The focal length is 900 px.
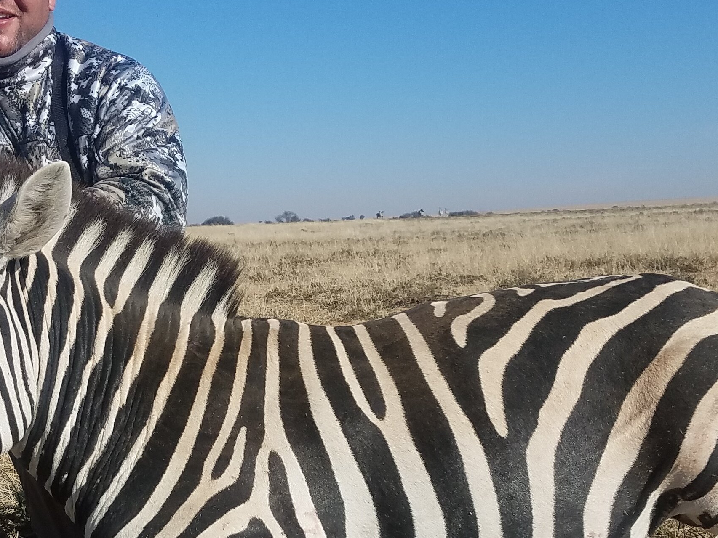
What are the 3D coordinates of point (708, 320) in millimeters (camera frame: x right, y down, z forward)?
(1337, 206, 3508)

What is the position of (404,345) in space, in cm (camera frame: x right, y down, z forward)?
(17, 30, 342)

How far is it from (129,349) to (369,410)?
2.87 feet

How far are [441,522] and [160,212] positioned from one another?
75.8 inches

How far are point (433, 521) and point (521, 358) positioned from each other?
0.71 meters

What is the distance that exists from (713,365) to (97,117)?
9.43 feet

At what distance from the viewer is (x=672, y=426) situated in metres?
3.29

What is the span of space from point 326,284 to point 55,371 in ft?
46.3

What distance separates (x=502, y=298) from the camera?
12.2 feet

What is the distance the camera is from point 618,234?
25870mm

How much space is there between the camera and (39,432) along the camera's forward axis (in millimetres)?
3043

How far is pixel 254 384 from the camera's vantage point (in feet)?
10.4

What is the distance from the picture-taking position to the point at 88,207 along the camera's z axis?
323 centimetres

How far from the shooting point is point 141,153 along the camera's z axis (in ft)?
13.7

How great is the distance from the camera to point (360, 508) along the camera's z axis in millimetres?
3032

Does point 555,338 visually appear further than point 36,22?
No

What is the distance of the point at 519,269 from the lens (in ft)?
61.6

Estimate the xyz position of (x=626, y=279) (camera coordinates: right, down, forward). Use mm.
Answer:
(1109, 54, 3800)

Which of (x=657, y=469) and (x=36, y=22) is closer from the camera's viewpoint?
(x=657, y=469)

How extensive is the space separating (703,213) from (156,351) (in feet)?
199
